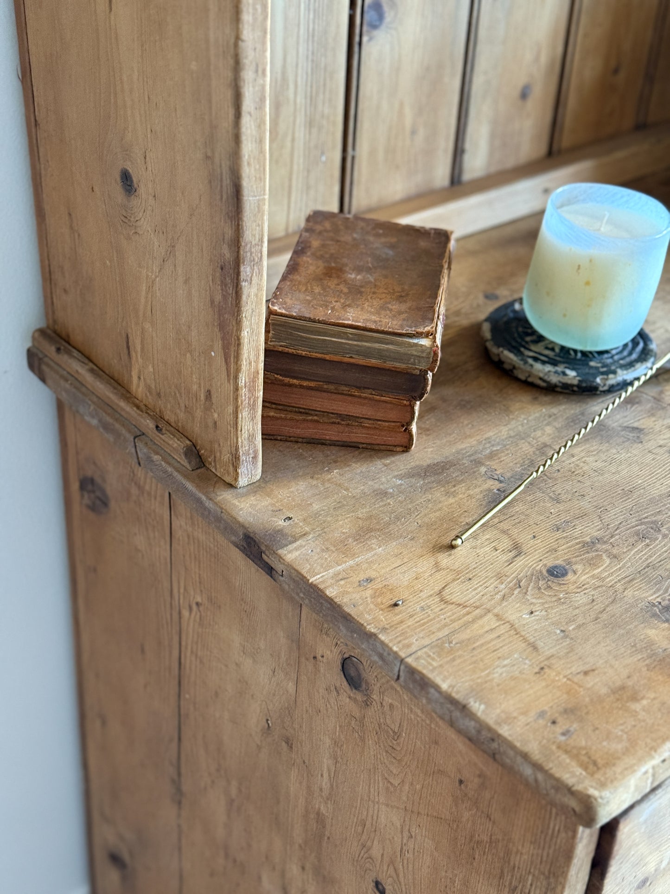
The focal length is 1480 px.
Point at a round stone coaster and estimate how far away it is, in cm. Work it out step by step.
Location: (560, 359)
Edge pixels: (483, 338), (642, 374)
Size in the image = √((642 - 483)² + (374 - 338)²) = 163 px
Actual size ≈ 10.8 cm
Distance = focal length · actual size / size in the image = 1480 · 10.8 / 163 = 98.1 cm
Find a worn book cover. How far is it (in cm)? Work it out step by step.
Location: (363, 292)
Edge pixels: (271, 299), (447, 284)
Size in the image = √((447 - 271)² + (299 - 284)²) = 177 px
Actual size ≈ 10.8 cm
Distance = focal length · actual size / size in the image = 1480 · 10.8 / 177 = 90.3 cm
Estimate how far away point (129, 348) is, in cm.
91.9
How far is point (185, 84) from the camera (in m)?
0.788
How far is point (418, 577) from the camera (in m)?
0.821
